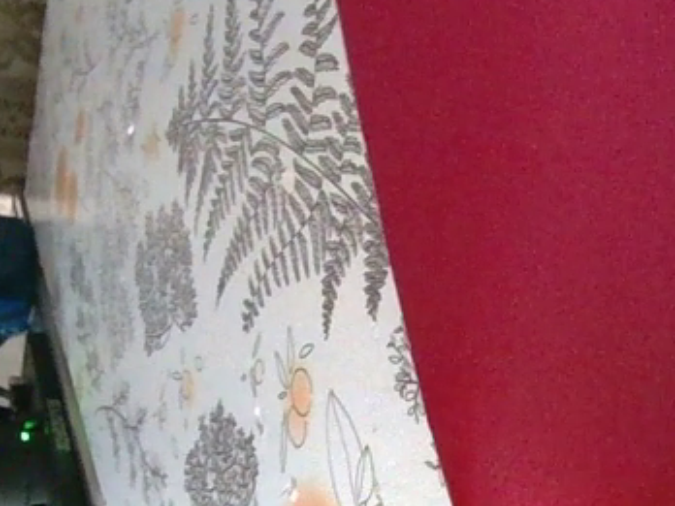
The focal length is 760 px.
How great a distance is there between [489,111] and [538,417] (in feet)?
0.147

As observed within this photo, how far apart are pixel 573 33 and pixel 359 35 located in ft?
0.176

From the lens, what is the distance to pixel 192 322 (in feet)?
0.779

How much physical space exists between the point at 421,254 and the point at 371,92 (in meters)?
0.035

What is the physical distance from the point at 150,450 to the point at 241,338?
0.303ft

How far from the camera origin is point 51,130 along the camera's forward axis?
0.507 meters

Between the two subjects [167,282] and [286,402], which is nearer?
[286,402]

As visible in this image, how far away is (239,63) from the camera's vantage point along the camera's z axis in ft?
0.703

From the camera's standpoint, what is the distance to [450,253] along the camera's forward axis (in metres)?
0.113

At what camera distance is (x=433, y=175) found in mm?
118

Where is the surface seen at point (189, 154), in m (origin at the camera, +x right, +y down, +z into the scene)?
(-0.046, -0.031, 0.251)

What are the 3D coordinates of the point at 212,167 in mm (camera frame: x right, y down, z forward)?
(-35, -25, 229)

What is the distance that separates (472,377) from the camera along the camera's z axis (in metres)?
0.106

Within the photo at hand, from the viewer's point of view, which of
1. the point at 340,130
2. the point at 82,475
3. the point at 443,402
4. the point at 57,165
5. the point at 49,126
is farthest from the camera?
the point at 49,126

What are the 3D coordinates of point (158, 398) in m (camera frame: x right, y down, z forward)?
(-0.060, 0.049, 0.267)

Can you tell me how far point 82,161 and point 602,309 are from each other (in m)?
0.363

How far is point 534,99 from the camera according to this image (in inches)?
4.04

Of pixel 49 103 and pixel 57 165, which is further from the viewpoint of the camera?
pixel 49 103

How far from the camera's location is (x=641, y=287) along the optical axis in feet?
0.279

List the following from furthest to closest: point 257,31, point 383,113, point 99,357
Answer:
point 99,357, point 257,31, point 383,113

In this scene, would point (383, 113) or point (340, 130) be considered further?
point (340, 130)

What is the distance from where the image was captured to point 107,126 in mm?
359

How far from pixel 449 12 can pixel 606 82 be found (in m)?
0.037
